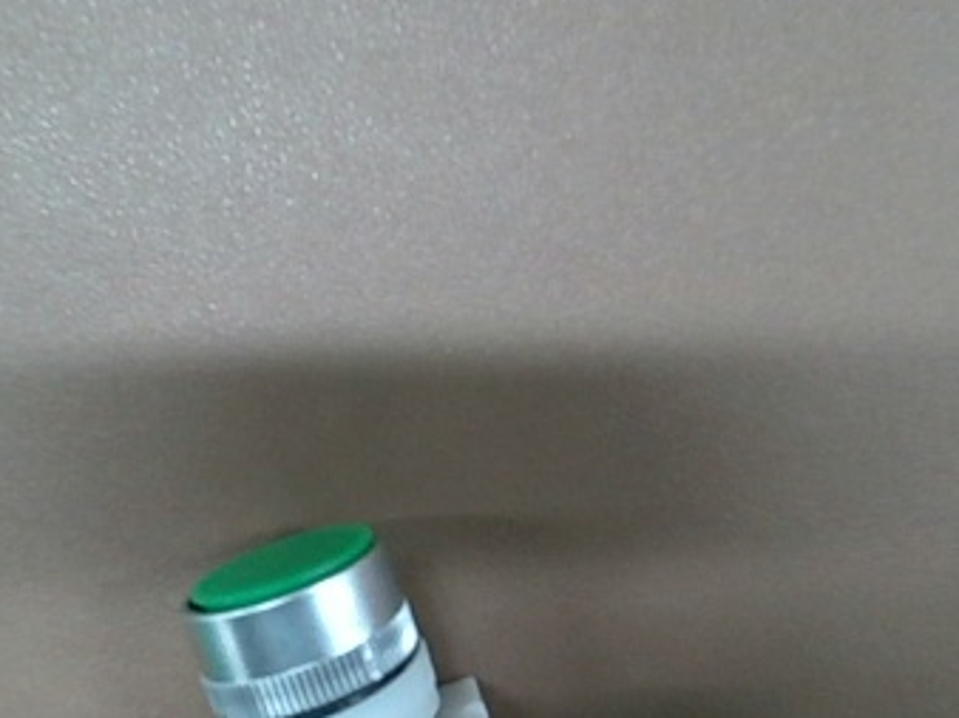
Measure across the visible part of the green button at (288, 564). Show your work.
Actual span ≈ 2.5 cm
Edge pixels: (190, 604), (372, 531)
Apparent span = √((372 − 190)² + (604 − 531)²) = 196 px
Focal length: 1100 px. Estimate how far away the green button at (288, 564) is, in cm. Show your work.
Distance from the camera = focal length × actual span / apparent span = 1100 × 2.5 / 196 = 14.0 cm
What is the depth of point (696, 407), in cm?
15.2
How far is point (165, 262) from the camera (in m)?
0.145
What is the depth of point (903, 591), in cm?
15.8
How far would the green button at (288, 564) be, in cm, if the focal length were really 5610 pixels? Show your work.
Distance from the camera = focal length × actual span / apparent span = 5610 × 2.5 / 196 = 71.6 cm
